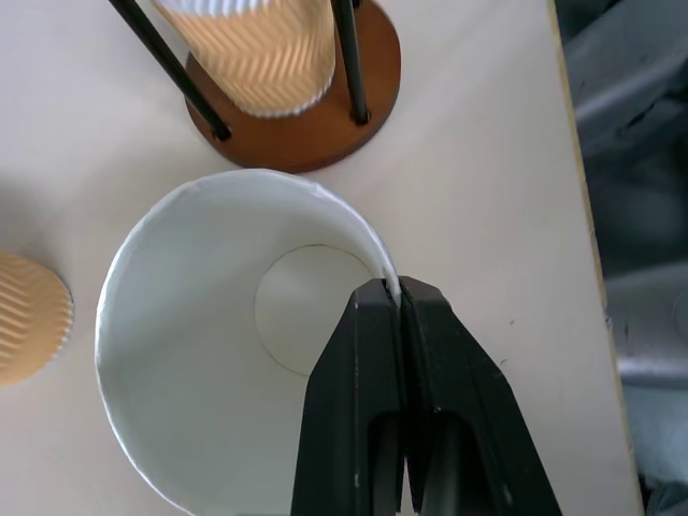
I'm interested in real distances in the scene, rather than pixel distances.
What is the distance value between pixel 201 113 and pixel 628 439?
22.1 cm

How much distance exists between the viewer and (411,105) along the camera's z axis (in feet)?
0.673

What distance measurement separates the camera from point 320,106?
0.658 ft

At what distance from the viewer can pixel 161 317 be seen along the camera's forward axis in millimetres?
110

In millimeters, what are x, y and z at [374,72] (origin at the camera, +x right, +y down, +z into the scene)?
(14, -89, 201)

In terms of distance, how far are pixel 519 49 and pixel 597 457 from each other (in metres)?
0.187

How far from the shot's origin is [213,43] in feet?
0.475

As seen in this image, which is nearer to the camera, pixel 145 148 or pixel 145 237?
pixel 145 237

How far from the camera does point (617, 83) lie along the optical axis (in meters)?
0.294

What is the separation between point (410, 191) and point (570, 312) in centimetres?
8.7

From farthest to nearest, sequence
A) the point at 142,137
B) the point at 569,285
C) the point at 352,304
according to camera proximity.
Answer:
1. the point at 142,137
2. the point at 569,285
3. the point at 352,304

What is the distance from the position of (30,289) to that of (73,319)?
43 millimetres

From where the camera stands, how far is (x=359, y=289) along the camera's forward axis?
3.37 inches

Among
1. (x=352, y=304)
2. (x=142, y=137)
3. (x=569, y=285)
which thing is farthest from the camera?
(x=142, y=137)

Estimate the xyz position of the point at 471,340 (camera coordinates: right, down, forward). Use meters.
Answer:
(0.021, 0.013, 0.070)

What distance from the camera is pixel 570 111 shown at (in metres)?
0.197

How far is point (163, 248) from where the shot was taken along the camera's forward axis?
4.01 inches

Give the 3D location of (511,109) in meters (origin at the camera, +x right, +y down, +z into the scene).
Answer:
(0.079, -0.071, 0.199)

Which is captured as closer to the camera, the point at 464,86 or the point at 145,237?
the point at 145,237

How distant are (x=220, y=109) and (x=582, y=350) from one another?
198 millimetres

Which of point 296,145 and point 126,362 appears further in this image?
point 296,145

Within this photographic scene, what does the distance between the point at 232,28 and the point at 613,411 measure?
0.670ft

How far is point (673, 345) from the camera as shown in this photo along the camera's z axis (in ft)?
0.932
